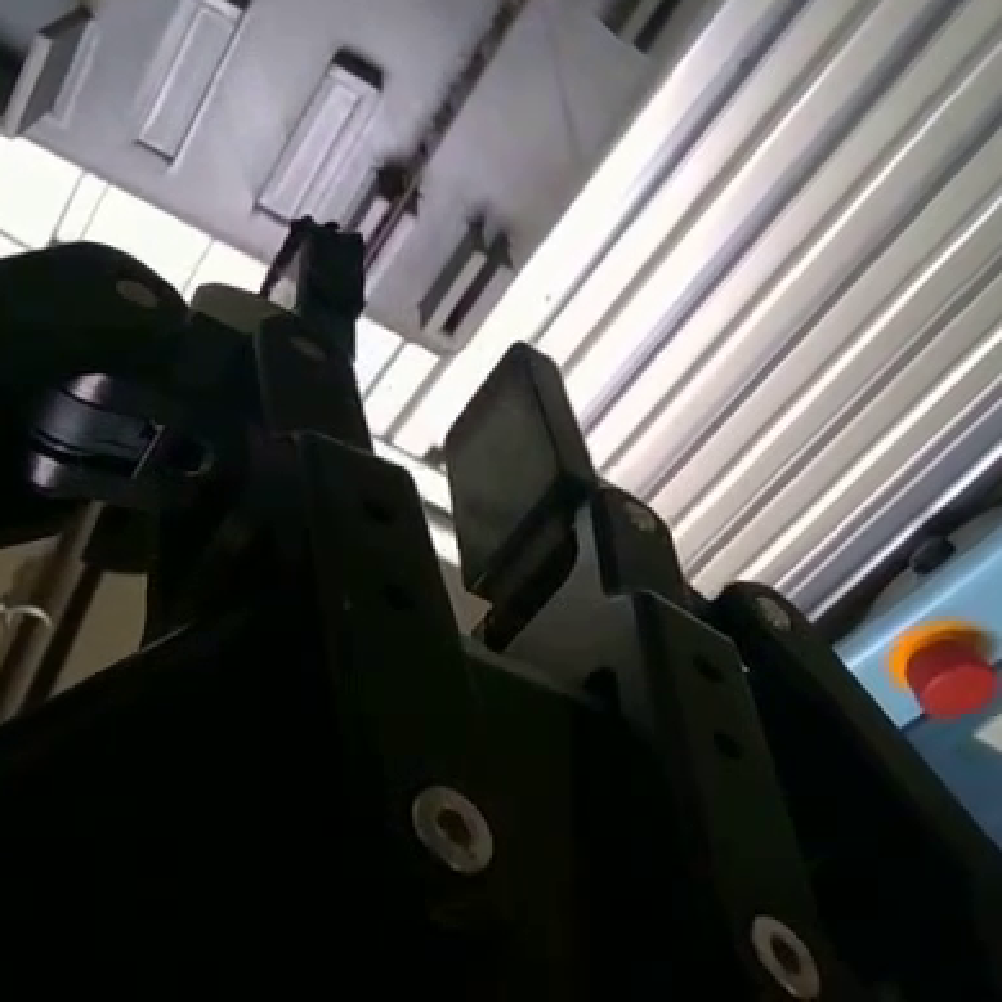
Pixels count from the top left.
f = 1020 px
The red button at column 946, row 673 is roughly 2.6cm across.
